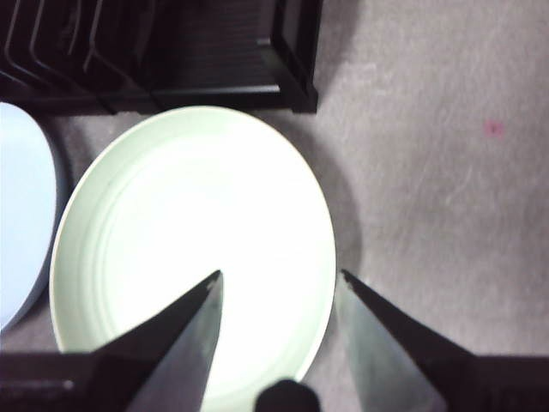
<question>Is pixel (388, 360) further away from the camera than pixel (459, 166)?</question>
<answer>no</answer>
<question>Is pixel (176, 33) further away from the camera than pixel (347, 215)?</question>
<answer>yes</answer>
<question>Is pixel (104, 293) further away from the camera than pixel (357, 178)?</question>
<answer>yes</answer>
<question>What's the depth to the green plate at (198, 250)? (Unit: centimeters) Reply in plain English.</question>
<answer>Around 26.3 cm.</answer>
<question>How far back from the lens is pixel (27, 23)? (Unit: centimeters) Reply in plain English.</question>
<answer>Pixel (27, 23) sits about 25.4 cm away.</answer>
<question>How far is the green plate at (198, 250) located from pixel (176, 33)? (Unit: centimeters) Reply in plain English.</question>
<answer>approx 16.7 cm</answer>
